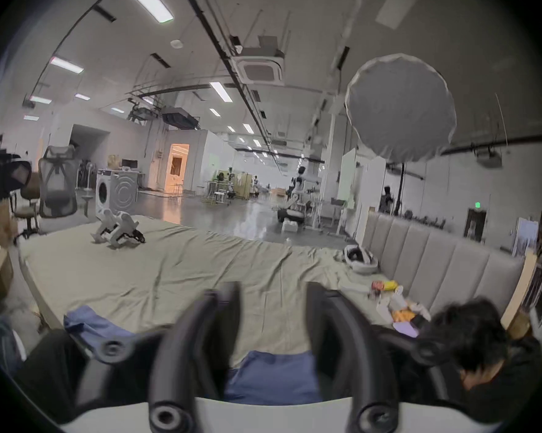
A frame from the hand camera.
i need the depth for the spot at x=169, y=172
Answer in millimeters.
6966 mm

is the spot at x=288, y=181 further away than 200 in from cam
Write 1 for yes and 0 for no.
1

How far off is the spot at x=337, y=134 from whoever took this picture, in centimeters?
574.1 cm

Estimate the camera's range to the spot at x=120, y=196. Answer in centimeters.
206.3 cm

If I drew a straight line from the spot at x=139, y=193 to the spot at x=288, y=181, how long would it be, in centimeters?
640.2 cm

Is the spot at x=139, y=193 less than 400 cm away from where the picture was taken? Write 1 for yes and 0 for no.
0

